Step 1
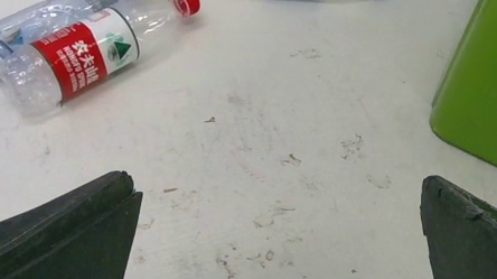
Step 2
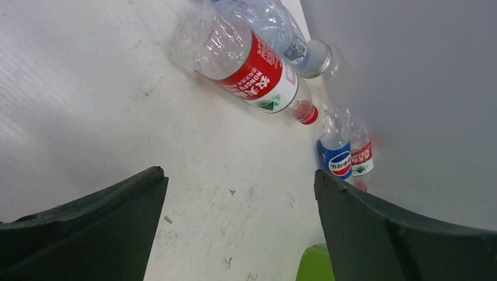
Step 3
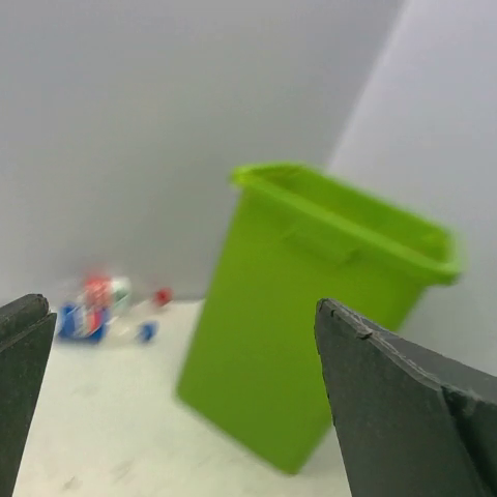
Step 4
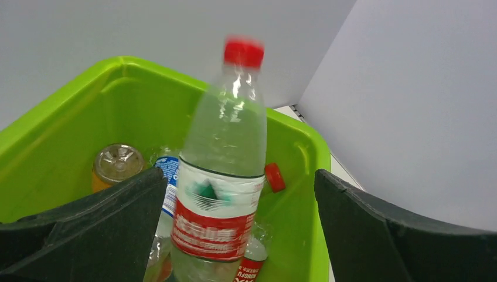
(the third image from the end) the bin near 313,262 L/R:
right
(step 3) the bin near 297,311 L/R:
right
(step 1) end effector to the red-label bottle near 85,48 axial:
0.275 meters
